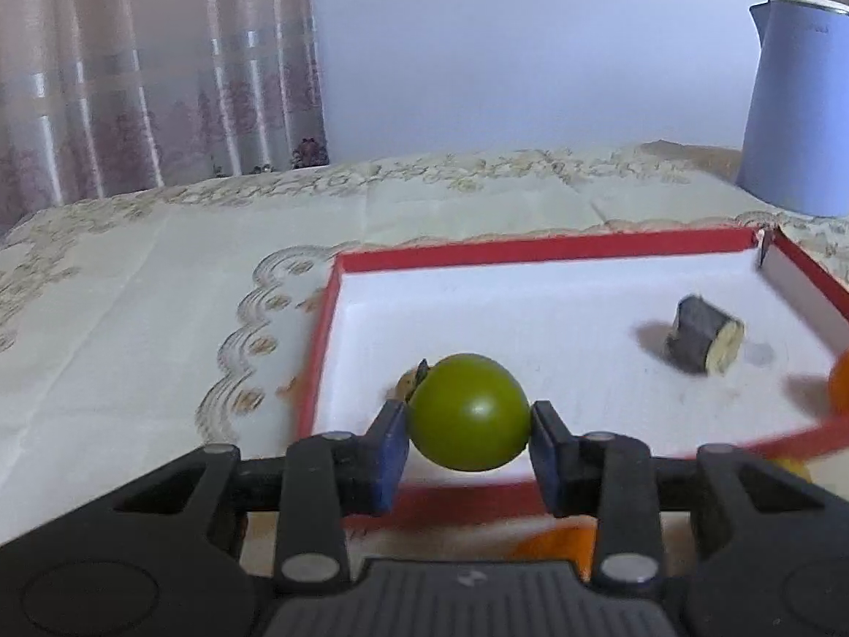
Question: If you stuck a marker halfway between the blue kettle and the green tomato at column 467, row 411, which side of the marker would the blue kettle be on, right or left?
Answer: Right.

Question: Suppose a lens blur is added that grows stronger with distance from the camera. Which of the green tomato at column 467, row 411 or the blue kettle would be less blurred?
Answer: The green tomato.

Question: If the arm picks up the green tomato at column 467, row 411 and sets it down on the blue kettle, is its sideways motion in the image rightward?
Answer: Yes.

Question: With equal real widths, which would appear narrower in the image: the blue kettle or the green tomato at column 467, row 411?
Answer: The blue kettle.

Question: If the blue kettle and the green tomato at column 467, row 411 were moved into a crowded drawer, which would need the larger clear patch, the green tomato at column 467, row 411 or the blue kettle?
Answer: The blue kettle.

Question: If a robot planned a grasp for the green tomato at column 467, row 411 assuming it was the size of the blue kettle, would it overestimate or underestimate the object's width?
Answer: Overestimate.

